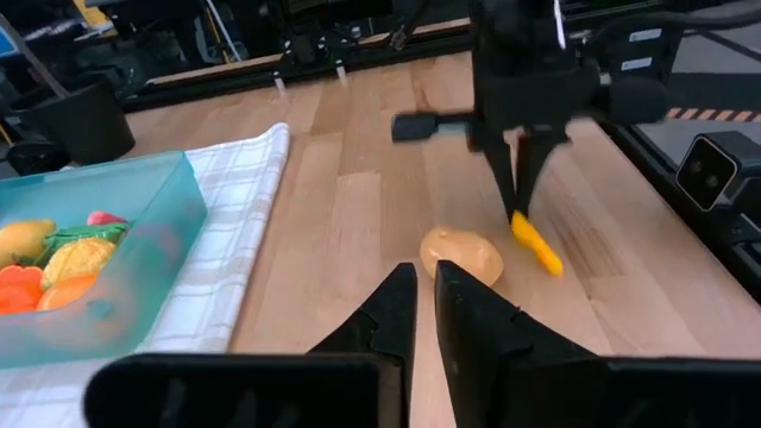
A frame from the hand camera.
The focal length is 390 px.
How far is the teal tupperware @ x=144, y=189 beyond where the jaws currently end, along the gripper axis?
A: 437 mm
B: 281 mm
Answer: B
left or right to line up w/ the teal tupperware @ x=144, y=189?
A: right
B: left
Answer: B
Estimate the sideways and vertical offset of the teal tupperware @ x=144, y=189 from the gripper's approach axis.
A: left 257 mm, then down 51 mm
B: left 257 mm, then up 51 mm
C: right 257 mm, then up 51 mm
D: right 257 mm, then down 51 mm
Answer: A
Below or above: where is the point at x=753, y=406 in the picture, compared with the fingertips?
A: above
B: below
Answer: B
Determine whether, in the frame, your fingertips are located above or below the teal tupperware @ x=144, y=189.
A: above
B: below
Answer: B
